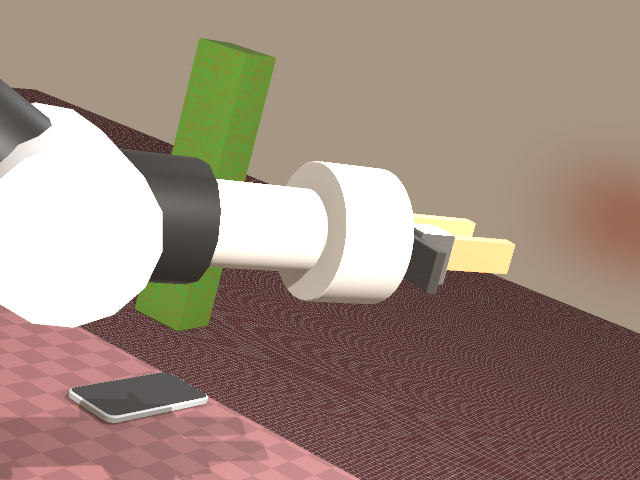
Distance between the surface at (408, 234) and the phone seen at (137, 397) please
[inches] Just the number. 24.4
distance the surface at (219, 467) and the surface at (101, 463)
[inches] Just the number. 4.5
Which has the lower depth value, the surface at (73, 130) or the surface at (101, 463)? surface at (73, 130)
